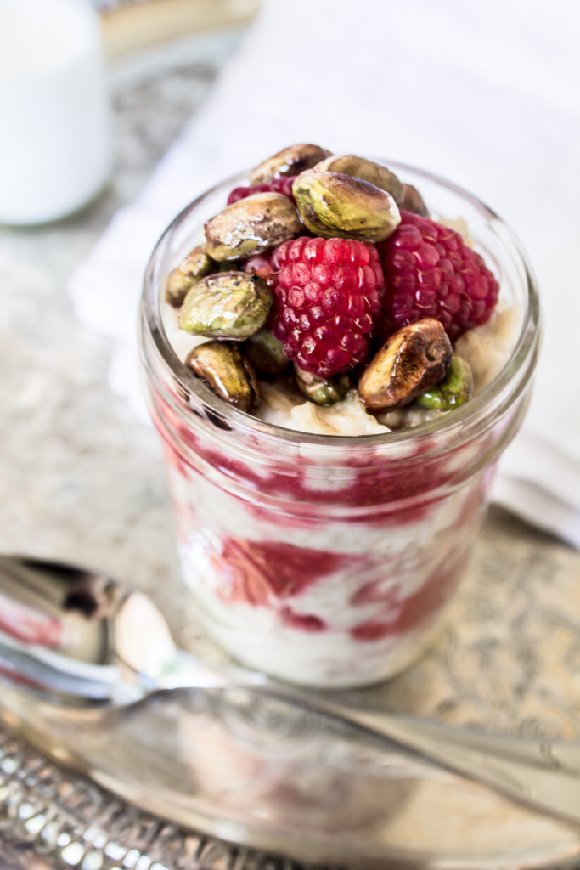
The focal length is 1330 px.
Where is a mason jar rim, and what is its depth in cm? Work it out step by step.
Location: (352, 440)
Edges: (143, 329), (537, 347)
Size in the image = √((537 − 143)² + (347 − 329)²) = 394 px
True size ≈ 6.8 cm
Distance from the camera = focal length × true size / size in the image = 1330 × 6.8 / 394 = 23.0 cm
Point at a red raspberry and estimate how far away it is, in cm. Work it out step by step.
Location: (326, 302)
Edges: (323, 376), (328, 240)
Size in the image = √((328 − 323)² + (376 − 240)²) = 136 px
True size ≈ 2.3 cm
Distance from the camera = focal length × true size / size in the image = 1330 × 2.3 / 136 = 22.5 cm
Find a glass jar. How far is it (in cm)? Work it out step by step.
Location: (328, 501)
Edges: (267, 671), (441, 179)
Size in the image = √((441 − 267)² + (671 − 179)²) = 522 px
True size ≈ 9.7 cm
Distance from the camera = focal length × true size / size in the image = 1330 × 9.7 / 522 = 24.7 cm
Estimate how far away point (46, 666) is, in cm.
29.8
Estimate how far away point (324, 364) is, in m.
0.222
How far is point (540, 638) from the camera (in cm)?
31.6
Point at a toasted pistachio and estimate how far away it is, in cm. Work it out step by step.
Location: (345, 206)
Edges: (292, 189), (398, 223)
Size in the image = √((398 − 292)² + (223 − 189)²) = 111 px
True size ≈ 1.9 cm
Distance from the camera = focal length × true size / size in the image = 1330 × 1.9 / 111 = 22.8 cm
